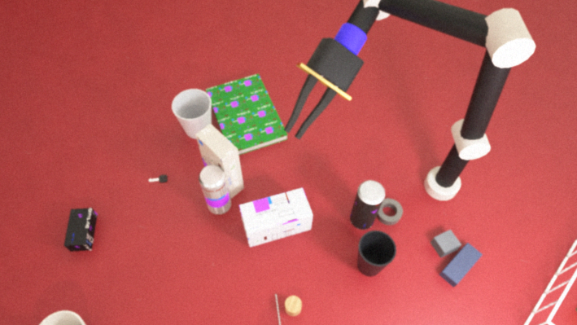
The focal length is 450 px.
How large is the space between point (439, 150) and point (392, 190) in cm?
16.5

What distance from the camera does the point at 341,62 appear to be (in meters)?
0.78

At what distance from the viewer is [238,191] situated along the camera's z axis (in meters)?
1.02

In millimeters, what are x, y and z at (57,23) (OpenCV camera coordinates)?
(-679, -409, 1310)

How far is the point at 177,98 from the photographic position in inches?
41.38

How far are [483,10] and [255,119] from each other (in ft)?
2.56

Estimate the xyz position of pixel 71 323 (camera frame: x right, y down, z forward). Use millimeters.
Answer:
(-409, 303, 843)

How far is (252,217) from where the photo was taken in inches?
35.92

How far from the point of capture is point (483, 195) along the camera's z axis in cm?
102.8

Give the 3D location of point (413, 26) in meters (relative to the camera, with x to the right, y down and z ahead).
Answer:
(0.360, -0.393, 1.309)

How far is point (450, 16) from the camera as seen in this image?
68.2cm

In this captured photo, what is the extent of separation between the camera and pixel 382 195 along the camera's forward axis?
2.872 ft

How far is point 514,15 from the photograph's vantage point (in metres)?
0.63

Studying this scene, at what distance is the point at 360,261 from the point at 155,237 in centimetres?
43.7

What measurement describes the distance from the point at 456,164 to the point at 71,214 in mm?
810

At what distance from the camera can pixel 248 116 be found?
1116mm
